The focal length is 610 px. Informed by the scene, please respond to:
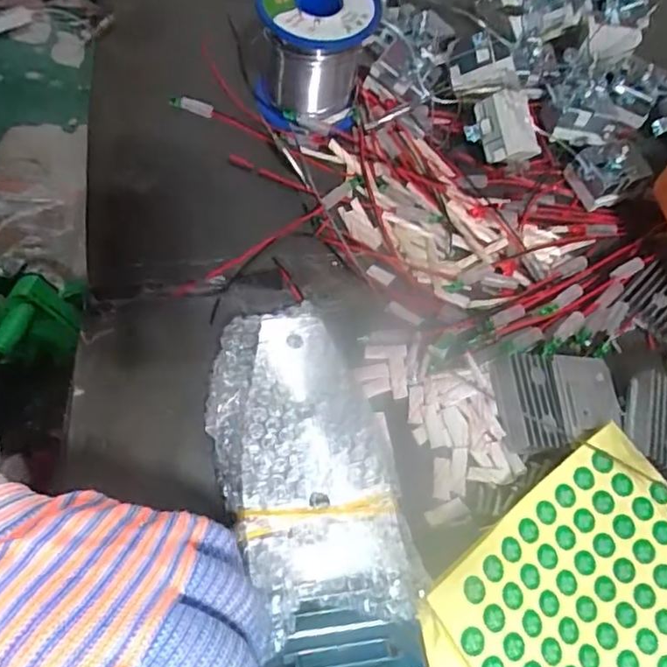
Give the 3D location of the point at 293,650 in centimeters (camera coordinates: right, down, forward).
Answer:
(-1.4, 10.9, 20.9)

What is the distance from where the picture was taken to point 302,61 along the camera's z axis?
33.2cm

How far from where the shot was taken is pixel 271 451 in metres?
0.248

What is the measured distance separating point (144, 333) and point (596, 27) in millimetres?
348

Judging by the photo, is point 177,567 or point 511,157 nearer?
point 177,567

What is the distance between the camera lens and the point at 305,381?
0.878 ft

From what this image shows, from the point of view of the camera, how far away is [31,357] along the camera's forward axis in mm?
901

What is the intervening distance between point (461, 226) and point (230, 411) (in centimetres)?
16.8

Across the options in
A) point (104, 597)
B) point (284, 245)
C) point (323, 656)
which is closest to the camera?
point (104, 597)

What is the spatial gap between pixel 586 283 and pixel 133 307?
0.233m

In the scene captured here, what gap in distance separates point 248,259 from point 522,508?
17.5 cm

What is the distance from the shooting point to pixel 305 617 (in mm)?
213

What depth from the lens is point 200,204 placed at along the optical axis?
1.101 ft

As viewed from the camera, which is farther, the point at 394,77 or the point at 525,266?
the point at 394,77

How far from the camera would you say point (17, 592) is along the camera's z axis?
0.161m

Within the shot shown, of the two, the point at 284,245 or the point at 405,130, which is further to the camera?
the point at 405,130

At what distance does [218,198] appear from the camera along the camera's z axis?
338 mm

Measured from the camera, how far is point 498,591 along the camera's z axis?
229mm

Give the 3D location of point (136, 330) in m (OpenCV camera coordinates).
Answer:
(-0.094, -0.001, 0.289)

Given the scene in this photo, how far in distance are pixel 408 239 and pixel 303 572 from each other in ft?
0.608

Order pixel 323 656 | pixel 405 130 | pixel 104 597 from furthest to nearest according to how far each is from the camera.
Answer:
1. pixel 405 130
2. pixel 323 656
3. pixel 104 597

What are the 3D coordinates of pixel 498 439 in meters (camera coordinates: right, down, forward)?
(0.075, 0.048, 0.280)

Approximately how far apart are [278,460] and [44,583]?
0.101 metres
